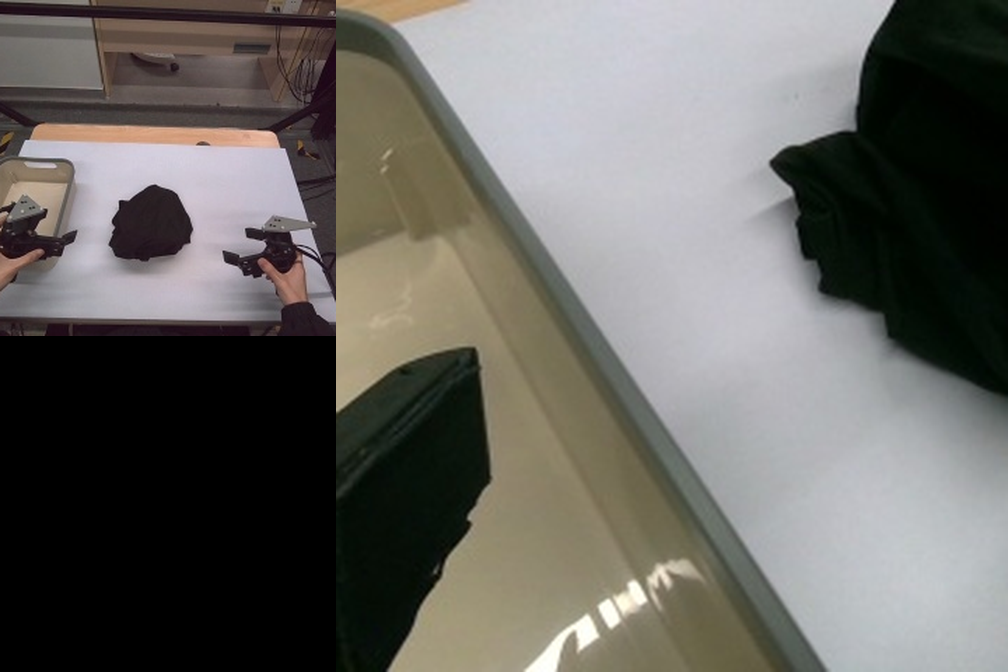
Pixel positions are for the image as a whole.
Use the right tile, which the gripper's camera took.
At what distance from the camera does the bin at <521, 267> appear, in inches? I'd say 5.5 inches.
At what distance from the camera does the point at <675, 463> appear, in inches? I'd say 4.1 inches.
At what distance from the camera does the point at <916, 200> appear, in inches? I'd say 8.3 inches.
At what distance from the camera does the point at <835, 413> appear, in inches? I'd say 8.1 inches.
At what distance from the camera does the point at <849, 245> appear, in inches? I'd say 8.9 inches.
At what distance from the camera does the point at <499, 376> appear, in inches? I'd say 8.4 inches.
